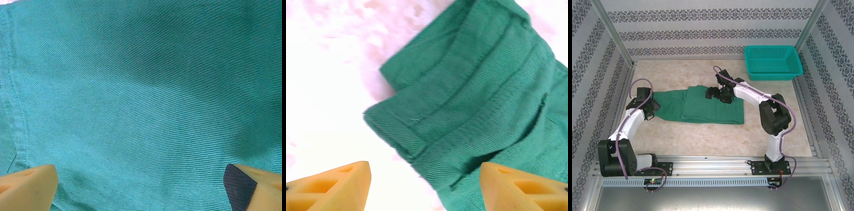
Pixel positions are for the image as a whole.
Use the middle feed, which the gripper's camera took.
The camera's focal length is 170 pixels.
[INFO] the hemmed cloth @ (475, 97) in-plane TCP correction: 0.044 meters right, 0.014 meters up
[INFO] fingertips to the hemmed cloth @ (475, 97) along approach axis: 0.071 meters
